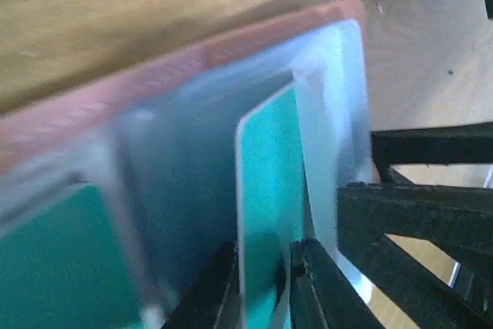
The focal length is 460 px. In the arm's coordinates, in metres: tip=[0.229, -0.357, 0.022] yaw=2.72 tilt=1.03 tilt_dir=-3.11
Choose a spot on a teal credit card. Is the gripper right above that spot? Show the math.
Teal credit card: pixel (269, 144)
Where the gripper would land: (270, 270)
Error right in the picture ≈ 0.001 m
Error up in the picture ≈ 0.027 m
Picture right, in the arm's axes = (cos(yaw), sin(yaw)) = (cos(2.72), sin(2.72)) = (-0.912, 0.409)
Picture up, in the arm's axes = (-sin(yaw), cos(yaw)) = (-0.409, -0.912)
Move = error right × picture right + error up × picture up = 0.001 × (-0.912, 0.409) + 0.027 × (-0.409, -0.912) = (-0.012, -0.024) m
New position = tip + move = (0.229, -0.357) + (-0.012, -0.024) = (0.217, -0.381) m
Distance to move = √((-0.012)² + (-0.024)²) = 0.027 m
Lined up (within 0.02 m)? 0.027 ≥ 0.02, so no
